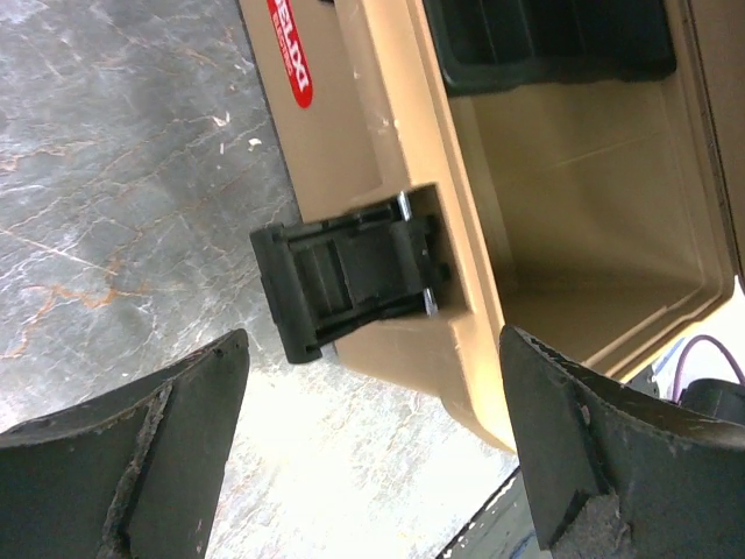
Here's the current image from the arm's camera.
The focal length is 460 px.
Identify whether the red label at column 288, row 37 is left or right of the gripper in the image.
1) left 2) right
1
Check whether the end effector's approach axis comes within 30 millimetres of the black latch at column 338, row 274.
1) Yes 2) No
1
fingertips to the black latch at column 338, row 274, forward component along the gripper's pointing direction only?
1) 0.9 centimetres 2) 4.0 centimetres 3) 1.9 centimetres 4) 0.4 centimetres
2
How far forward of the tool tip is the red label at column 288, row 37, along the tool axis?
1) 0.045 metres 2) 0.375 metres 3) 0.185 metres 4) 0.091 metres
3
